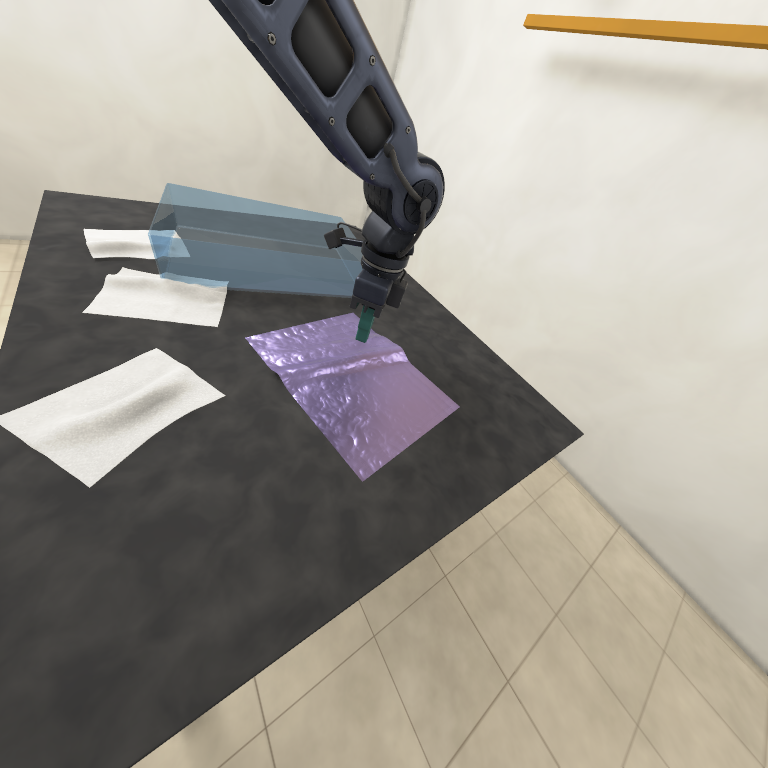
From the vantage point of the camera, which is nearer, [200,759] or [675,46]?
[200,759]

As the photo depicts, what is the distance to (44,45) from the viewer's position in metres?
1.183

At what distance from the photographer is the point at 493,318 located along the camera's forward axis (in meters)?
1.649

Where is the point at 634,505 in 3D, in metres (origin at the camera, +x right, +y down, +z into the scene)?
(1.151, 0.558, 1.270)

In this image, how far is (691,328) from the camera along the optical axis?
1012mm

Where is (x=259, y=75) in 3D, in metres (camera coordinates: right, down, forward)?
(-0.701, -1.736, 1.555)

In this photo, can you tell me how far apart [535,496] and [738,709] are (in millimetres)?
835

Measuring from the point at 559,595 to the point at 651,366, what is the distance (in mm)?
966

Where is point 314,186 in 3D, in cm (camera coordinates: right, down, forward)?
(-52.5, -149.1, 208.5)

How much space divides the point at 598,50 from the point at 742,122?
59.2 cm

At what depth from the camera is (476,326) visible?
1.757m

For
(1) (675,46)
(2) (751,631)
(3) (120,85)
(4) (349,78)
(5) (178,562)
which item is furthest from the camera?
(3) (120,85)

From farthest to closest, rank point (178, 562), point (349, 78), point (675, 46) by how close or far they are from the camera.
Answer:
1. point (675, 46)
2. point (178, 562)
3. point (349, 78)

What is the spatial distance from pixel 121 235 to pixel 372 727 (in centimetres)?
127.8

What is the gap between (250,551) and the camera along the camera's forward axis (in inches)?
10.71

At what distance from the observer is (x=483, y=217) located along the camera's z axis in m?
1.568

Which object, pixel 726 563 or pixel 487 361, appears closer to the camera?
pixel 487 361

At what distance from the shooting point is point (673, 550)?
1.189 metres

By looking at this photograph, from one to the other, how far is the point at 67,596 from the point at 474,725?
103.0 centimetres

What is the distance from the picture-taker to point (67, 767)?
0.563ft

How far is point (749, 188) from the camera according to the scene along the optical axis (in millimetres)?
853

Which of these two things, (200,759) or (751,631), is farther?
(751,631)

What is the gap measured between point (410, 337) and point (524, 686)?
108.4 cm
